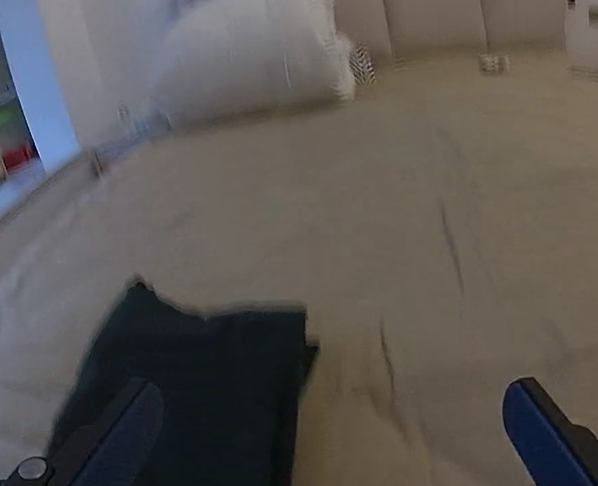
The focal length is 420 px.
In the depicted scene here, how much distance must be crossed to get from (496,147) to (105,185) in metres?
1.056

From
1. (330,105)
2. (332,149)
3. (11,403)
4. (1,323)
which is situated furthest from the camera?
(330,105)

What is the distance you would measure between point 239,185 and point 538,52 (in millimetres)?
1830

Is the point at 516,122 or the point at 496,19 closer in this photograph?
the point at 516,122

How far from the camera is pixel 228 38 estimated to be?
1228 millimetres

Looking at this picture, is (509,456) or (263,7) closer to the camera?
(509,456)

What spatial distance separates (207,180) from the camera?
0.956 m

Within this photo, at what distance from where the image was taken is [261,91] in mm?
1294

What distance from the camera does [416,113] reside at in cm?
107.0

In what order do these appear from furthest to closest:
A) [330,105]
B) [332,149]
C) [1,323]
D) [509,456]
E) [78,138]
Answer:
[78,138], [330,105], [332,149], [1,323], [509,456]

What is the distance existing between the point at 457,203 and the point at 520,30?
1.835 m

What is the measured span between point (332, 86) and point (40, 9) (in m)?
1.645

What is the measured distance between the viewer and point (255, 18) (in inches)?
47.89

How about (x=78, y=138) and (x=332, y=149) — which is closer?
(x=332, y=149)

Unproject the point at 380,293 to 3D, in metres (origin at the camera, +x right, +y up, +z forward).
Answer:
(0.097, -0.060, 0.488)

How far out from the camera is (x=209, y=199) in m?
0.860

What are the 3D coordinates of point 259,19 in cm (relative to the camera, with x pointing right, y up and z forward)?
(-14.0, 71.9, 121.4)

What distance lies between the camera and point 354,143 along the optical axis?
37.42 inches

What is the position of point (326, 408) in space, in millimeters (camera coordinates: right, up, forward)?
(23, -150, 359)

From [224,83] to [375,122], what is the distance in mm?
536

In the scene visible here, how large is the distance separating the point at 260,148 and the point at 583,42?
7.123ft

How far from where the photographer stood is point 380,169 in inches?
31.13

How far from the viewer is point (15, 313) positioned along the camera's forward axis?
0.686 metres
